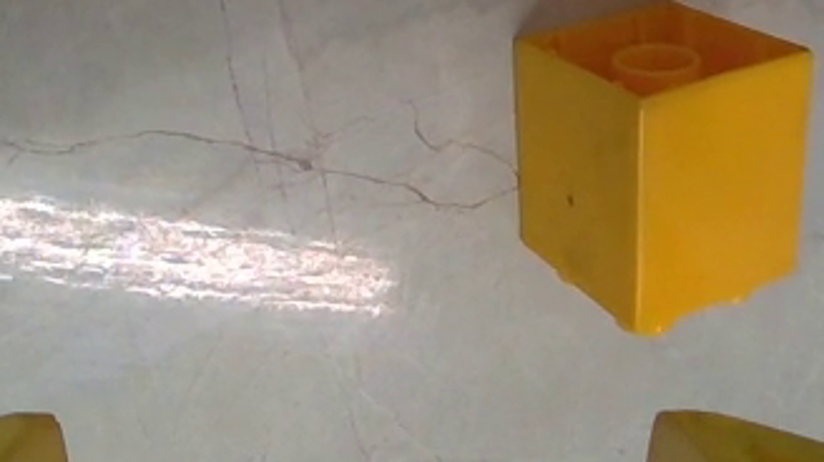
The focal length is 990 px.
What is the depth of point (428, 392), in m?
0.18
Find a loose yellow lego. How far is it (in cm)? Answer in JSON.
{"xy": [664, 161], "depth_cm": 13.7}
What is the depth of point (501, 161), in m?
0.17
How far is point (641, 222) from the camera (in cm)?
13.9
